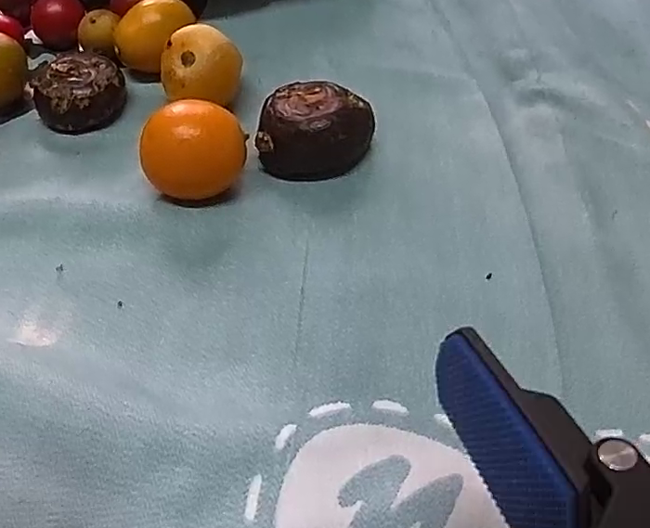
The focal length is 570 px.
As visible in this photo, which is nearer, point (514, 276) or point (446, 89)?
point (514, 276)

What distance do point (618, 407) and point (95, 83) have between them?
9.57 inches

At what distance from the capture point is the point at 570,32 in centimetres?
30.0

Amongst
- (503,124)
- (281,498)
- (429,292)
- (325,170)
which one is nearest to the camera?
(281,498)

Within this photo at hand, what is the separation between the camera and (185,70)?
0.725 ft

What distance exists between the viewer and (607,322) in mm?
194

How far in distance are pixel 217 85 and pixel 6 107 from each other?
0.11 metres

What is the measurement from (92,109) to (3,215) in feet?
0.20

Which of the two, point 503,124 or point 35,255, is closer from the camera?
point 35,255

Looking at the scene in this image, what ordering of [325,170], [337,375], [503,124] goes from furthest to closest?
[503,124] → [325,170] → [337,375]

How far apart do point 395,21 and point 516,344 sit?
19.5 cm

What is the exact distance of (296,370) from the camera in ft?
0.57

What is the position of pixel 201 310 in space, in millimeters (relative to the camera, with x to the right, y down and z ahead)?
(-40, 16, 184)

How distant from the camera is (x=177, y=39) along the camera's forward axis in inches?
8.73

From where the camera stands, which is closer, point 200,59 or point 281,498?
point 281,498

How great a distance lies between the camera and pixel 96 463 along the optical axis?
0.14 m

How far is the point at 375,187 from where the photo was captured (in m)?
0.22

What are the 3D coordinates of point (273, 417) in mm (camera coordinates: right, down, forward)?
(-13, 44, 159)

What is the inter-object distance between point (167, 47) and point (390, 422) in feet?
0.57

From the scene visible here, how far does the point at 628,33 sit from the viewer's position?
0.31m

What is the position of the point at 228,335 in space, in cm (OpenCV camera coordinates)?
(-3.0, 2.3, 17.9)

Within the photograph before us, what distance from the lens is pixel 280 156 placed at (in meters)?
0.21

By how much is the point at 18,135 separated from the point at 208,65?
3.66 inches
